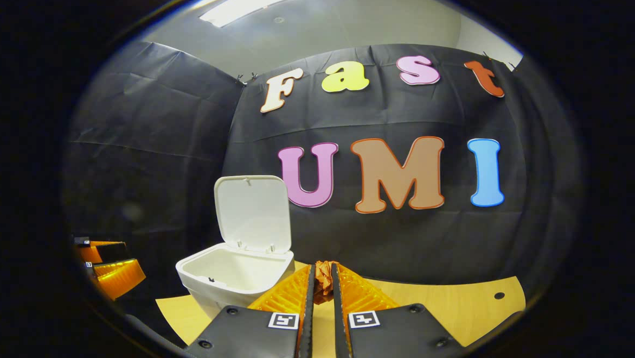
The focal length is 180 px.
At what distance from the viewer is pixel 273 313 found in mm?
56

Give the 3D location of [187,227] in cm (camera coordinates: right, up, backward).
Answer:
(-80.0, -30.2, -84.0)

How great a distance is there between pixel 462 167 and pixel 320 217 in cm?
63.1

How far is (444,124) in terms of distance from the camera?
52.1cm

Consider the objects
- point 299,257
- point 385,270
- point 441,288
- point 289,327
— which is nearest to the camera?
point 289,327

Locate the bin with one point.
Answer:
(235,276)

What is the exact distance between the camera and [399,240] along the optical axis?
0.584 m

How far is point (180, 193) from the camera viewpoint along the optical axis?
843 millimetres

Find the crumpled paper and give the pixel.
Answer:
(323, 275)

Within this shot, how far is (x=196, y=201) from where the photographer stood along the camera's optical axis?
89.1 cm

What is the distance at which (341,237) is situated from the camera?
0.705 m

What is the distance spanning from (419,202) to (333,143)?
1.466 feet

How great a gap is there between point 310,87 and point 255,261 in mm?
938

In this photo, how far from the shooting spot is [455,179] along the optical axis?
1.629 ft

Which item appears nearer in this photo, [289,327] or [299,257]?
[289,327]

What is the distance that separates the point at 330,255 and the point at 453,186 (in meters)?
0.601

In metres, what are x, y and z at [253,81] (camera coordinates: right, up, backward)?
(-0.462, 0.839, -1.085)

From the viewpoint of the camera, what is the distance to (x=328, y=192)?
2.477ft

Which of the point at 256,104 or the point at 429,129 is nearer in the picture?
the point at 429,129
